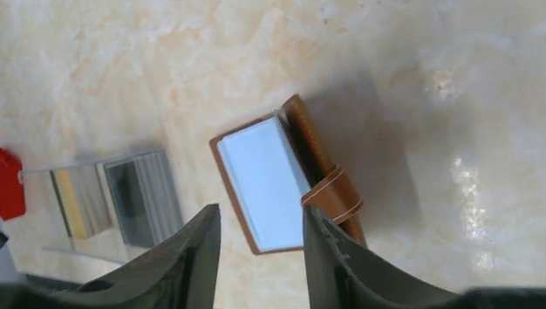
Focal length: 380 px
(1) what is distance of the point at (x=392, y=241) to the camera
(in inches) No need to be exact. Use a full sentence.
Solution: The point at (x=392, y=241) has a depth from the camera of 10 in.
(2) Which one is farther, camera-wise: the point at (x=32, y=251) or the point at (x=482, y=63)? Use a full sentence.
Solution: From the camera's viewpoint, the farther of the point at (x=32, y=251) and the point at (x=482, y=63) is the point at (x=32, y=251).
(3) How far do you reckon the point at (x=8, y=192) is from the point at (x=234, y=44), in inches? No need to be exact. Use a full sentence.
Solution: From the point at (x=8, y=192) to the point at (x=234, y=44) it is 20 in.
(4) Give me the depth of the point at (x=8, y=192). (in inches) No need to be exact. Tell me briefly.
Solution: The camera depth at the point at (x=8, y=192) is 23 in.
(5) So which is further, the point at (x=234, y=44) or the point at (x=545, y=44)? Use a full sentence.
Solution: Between the point at (x=234, y=44) and the point at (x=545, y=44), the object deeper in the scene is the point at (x=234, y=44).
(6) Tell me the distance between the camera and the point at (x=538, y=99). (in inches) No need to be exact. Tell me briefly.
Solution: The depth of the point at (x=538, y=99) is 7 in.
(7) Distance, the point at (x=392, y=241) to the point at (x=32, y=251), in inches? No need to be exact. Use a full sentence.
Solution: The point at (x=32, y=251) lies at a distance from the point at (x=392, y=241) of about 25 in.
